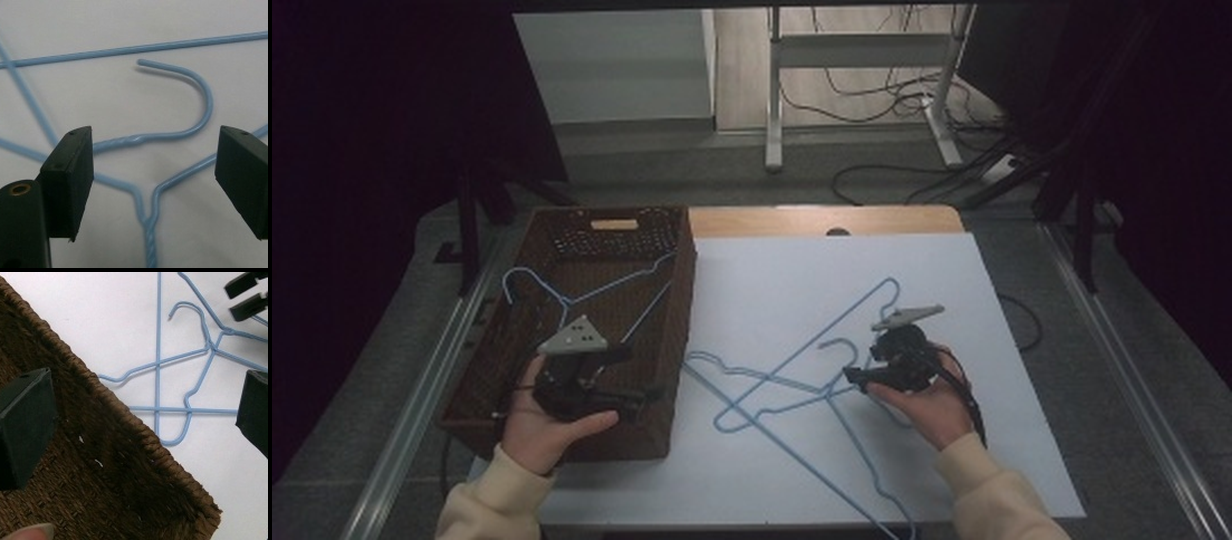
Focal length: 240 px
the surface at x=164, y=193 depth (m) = 0.139
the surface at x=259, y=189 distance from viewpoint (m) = 0.072
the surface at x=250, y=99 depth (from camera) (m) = 0.155
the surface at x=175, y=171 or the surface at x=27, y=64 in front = surface at x=175, y=171
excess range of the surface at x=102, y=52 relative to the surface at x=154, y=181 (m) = 0.034
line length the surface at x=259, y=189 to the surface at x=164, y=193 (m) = 0.072
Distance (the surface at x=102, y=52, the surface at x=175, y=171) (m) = 0.100
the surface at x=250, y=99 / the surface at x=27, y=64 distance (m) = 0.159
